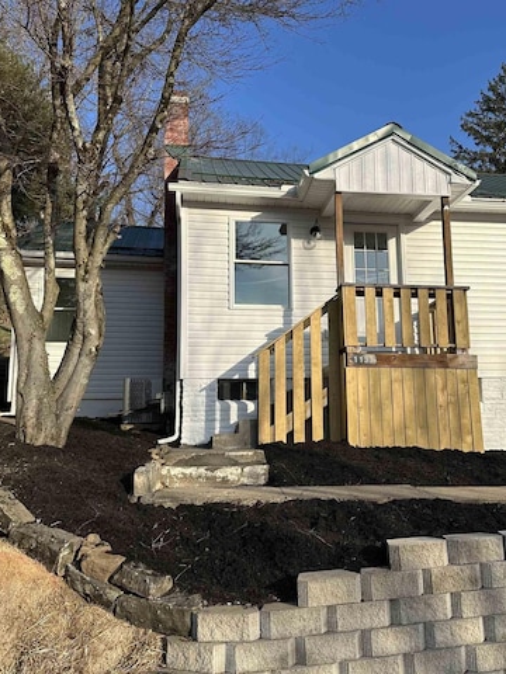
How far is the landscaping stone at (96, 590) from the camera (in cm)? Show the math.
Opposite edges: (63, 575), (117, 601)
Real span ≈ 30.4 cm
Apparent span = √((117 − 63)² + (601 − 575)²) = 60 px
Focal length ≈ 570 px
Depth = focal length × real span / apparent span = 570 × 30.4 / 60 = 288.8 cm
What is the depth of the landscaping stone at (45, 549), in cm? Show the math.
Opposite edges: (12, 528), (74, 559)
Real span ≈ 38.0 cm
Apparent span = √((74 − 12)² + (559 − 528)²) = 69 px
Depth = focal length × real span / apparent span = 570 × 38.0 / 69 = 313.9 cm
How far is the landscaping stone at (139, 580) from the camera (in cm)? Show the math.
Opposite edges: (116, 571), (171, 590)
Real span ≈ 29.2 cm
Apparent span = √((171 − 116)² + (590 − 571)²) = 58 px
Depth = focal length × real span / apparent span = 570 × 29.2 / 58 = 287.0 cm
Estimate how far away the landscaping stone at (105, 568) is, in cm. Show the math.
Opposite edges: (81, 558), (117, 570)
Real span ≈ 20.3 cm
Apparent span = √((117 − 81)² + (570 − 558)²) = 38 px
Depth = focal length × real span / apparent span = 570 × 20.3 / 38 = 304.5 cm
